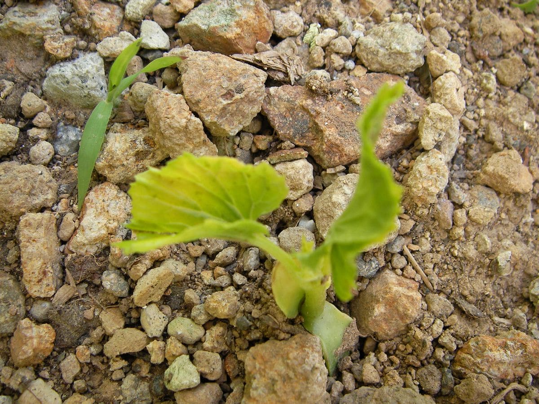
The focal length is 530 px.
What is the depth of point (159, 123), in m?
0.20
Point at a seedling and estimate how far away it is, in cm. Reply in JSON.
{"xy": [258, 194], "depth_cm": 15.8}
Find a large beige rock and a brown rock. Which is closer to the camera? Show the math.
Large beige rock: at (39, 253), depth ≈ 19.5 cm
Brown rock: at (339, 118), depth ≈ 21.9 cm
Compare the depths: 19.5 < 21.9
Closer: large beige rock
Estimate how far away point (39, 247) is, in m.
0.20
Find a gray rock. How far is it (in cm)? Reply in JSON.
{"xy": [221, 91], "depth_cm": 20.8}
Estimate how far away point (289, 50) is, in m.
0.24
